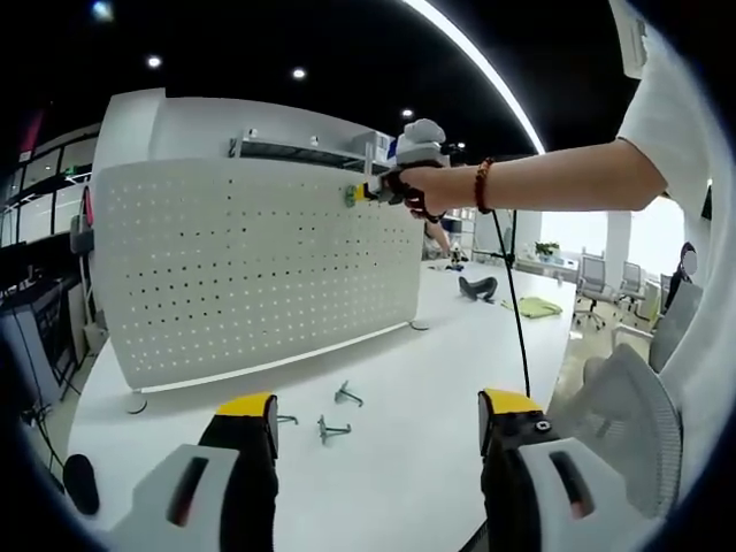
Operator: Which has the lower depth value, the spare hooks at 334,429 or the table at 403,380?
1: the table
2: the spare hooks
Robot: 2
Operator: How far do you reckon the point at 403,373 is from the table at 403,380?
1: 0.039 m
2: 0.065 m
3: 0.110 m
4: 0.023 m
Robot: 4
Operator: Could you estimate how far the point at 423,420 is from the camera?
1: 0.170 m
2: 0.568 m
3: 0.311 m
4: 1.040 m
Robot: 3
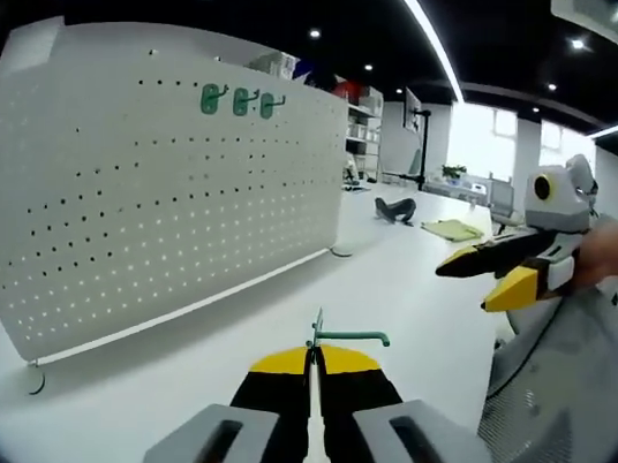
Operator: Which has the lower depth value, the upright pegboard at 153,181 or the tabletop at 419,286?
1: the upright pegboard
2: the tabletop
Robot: 1
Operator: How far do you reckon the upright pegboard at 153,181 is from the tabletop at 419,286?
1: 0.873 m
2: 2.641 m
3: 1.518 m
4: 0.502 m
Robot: 4
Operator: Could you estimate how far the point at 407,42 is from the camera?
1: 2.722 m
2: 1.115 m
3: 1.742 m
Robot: 1
